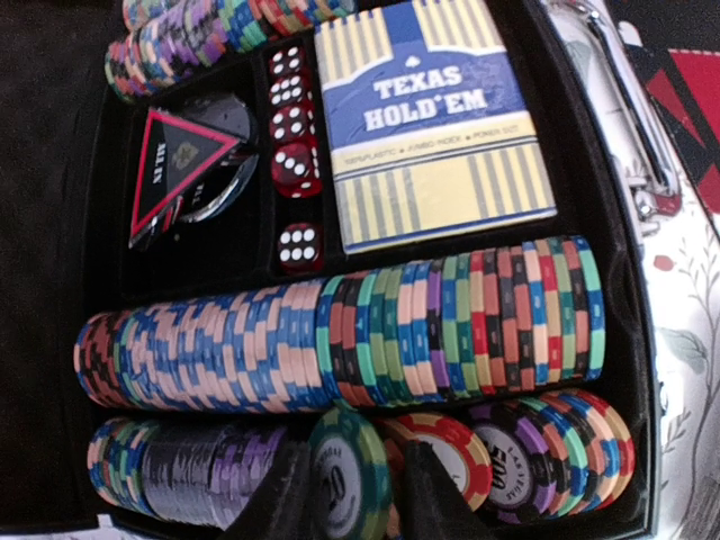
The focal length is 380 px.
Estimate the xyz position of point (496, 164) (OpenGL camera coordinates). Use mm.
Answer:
(42, 30, -106)

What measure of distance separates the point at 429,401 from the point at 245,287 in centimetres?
7.0

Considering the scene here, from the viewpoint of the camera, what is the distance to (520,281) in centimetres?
8.4

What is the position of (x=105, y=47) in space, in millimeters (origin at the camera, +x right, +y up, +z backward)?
(-136, 118, -154)

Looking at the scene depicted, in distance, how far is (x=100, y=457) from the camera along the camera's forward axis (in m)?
0.109

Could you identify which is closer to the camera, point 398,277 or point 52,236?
point 398,277

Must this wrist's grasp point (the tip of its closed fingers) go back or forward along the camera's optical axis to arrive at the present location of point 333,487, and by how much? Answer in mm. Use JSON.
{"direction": "back", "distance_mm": 17}

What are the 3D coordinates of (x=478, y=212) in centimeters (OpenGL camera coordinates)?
(3.5, 1.5, -10.6)

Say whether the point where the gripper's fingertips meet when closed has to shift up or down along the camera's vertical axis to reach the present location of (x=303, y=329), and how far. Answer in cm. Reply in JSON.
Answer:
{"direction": "up", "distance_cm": 3.6}

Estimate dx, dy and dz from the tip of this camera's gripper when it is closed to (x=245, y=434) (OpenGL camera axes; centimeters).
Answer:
(-3.4, 0.1, -1.1)

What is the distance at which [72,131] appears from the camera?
15.2cm

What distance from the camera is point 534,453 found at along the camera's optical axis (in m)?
0.082

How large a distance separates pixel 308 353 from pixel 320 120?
8.4cm

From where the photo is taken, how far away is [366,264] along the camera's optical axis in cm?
11.4

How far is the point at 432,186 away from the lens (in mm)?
111

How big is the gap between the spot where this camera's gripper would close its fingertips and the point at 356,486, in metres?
0.021

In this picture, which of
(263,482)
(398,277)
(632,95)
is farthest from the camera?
(632,95)

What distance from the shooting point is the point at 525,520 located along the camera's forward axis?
0.085 metres

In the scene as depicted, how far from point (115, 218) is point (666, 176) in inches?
8.95

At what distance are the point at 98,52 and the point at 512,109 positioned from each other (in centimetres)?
21.2

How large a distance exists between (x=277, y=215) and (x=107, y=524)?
0.501 ft

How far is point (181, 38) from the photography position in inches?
5.28

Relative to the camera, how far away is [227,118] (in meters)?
0.149

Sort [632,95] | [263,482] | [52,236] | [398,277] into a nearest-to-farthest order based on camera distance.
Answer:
[263,482] < [398,277] < [632,95] < [52,236]

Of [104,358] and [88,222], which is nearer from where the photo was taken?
[104,358]

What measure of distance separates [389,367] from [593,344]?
0.049m

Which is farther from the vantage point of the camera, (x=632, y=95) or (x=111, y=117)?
(x=111, y=117)
